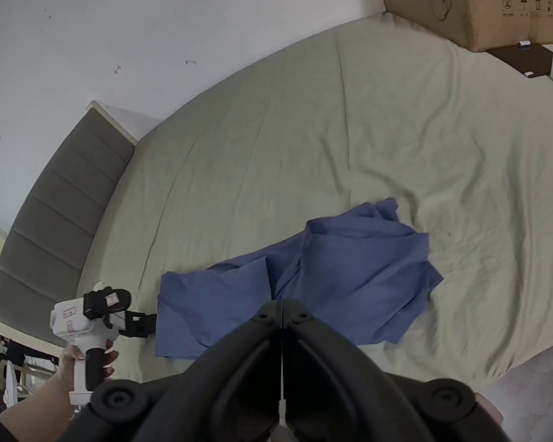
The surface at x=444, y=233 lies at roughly 9.8 inches from the camera.
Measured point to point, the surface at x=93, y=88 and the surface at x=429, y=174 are 59.1 inches apart.
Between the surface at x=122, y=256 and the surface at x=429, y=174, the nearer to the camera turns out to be the surface at x=429, y=174.
